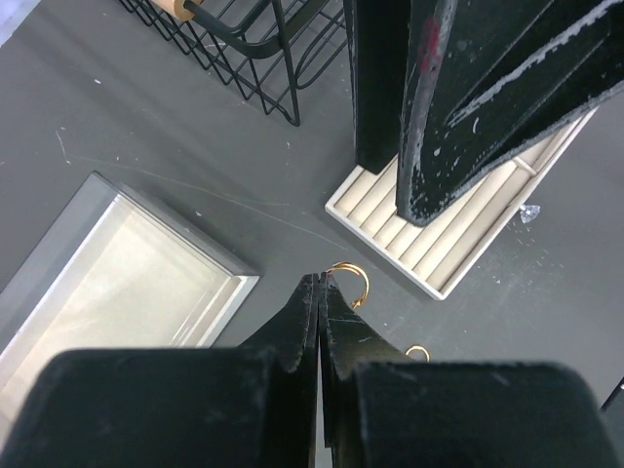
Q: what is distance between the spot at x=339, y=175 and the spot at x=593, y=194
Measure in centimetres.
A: 23.9 cm
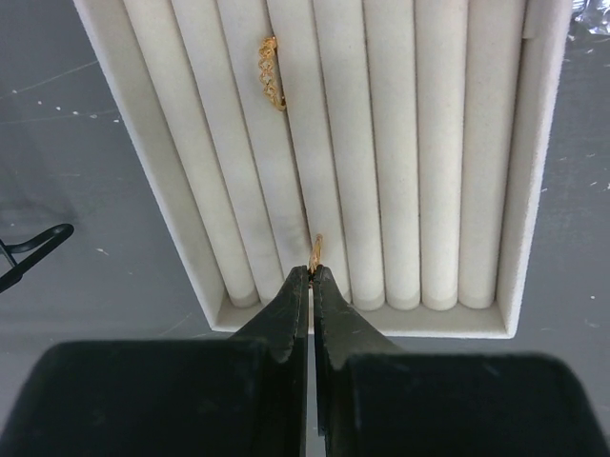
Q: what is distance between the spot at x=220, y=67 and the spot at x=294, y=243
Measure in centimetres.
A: 7.4 cm
